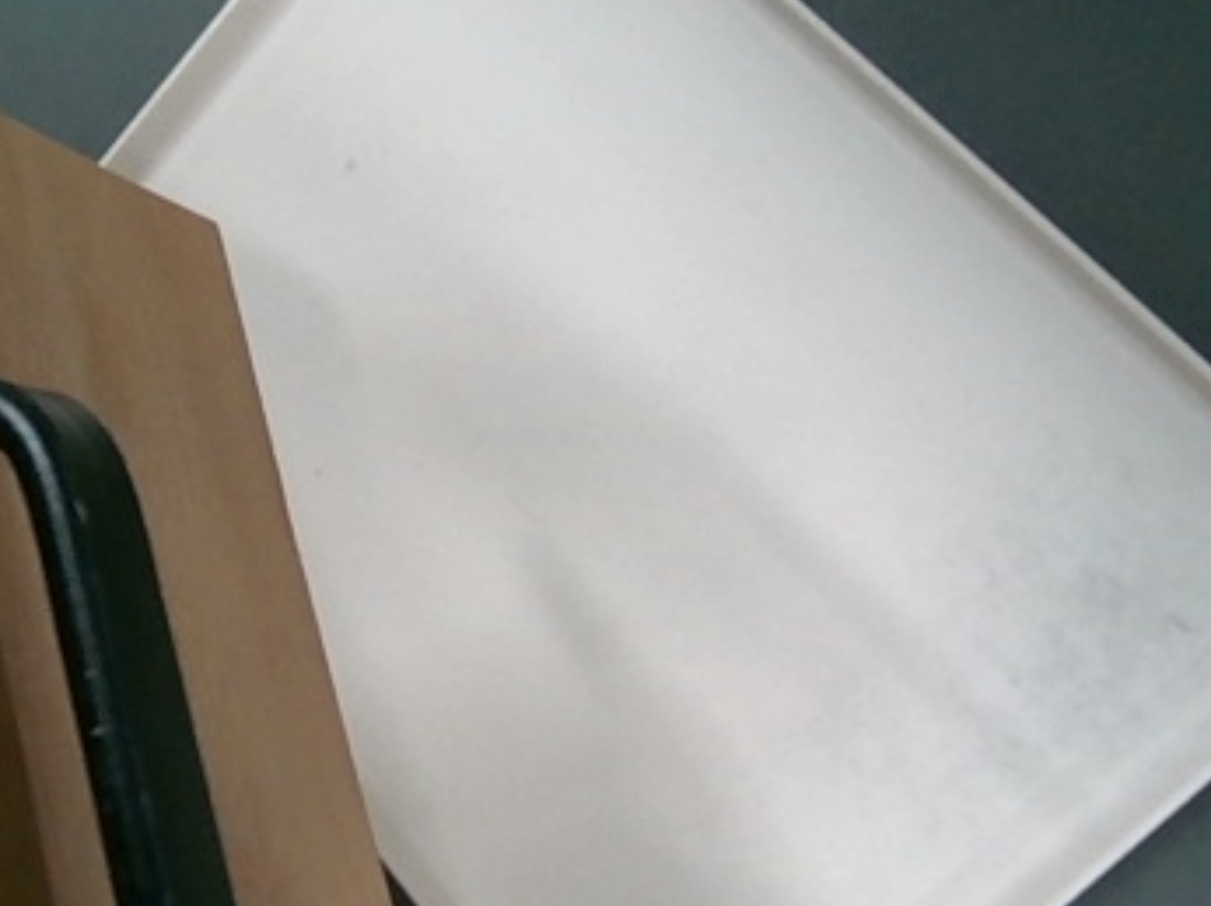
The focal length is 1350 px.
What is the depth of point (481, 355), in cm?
42.4
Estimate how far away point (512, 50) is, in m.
0.43
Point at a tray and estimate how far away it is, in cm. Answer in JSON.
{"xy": [803, 571], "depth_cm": 38.6}
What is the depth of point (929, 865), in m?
0.37
